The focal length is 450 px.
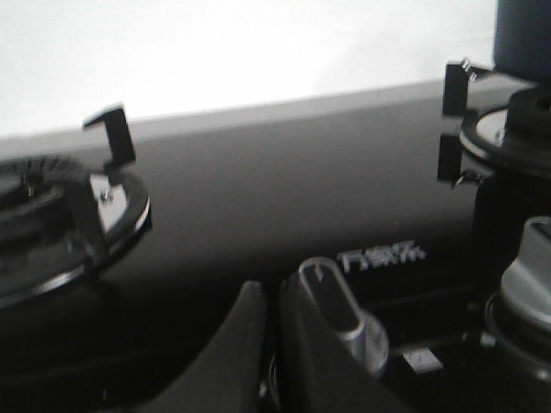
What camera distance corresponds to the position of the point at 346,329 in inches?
5.85

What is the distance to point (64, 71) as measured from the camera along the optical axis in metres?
0.51

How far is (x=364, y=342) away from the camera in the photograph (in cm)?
15.2

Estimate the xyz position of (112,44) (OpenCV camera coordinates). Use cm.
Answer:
(-18.5, -18.5, 50.7)

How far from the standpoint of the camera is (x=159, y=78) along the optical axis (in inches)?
21.00

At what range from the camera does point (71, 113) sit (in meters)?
0.53

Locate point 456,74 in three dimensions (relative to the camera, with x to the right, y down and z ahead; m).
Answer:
(0.163, -0.119, 0.404)

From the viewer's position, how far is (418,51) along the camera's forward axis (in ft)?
1.93

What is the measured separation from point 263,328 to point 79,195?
0.21 meters

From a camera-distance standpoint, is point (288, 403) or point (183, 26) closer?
point (288, 403)

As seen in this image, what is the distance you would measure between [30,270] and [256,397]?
0.23 metres

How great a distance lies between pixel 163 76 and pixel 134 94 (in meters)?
0.04

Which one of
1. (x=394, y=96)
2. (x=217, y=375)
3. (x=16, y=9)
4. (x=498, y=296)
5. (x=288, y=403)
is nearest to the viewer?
(x=217, y=375)

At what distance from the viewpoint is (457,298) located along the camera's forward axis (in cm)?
22.2

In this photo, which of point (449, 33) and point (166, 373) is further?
point (449, 33)

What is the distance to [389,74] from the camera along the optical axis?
1.944ft

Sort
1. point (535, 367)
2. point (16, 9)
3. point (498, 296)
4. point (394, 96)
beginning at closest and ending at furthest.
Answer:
point (535, 367) < point (498, 296) < point (16, 9) < point (394, 96)

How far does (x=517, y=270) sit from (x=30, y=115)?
1.718 feet

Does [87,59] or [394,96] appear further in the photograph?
[394,96]

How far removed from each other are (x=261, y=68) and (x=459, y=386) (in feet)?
1.49

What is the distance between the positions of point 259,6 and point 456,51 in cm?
27.2

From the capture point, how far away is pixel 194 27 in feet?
1.70

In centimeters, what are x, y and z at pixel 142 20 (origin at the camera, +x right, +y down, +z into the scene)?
(-15.1, -21.0, 50.2)
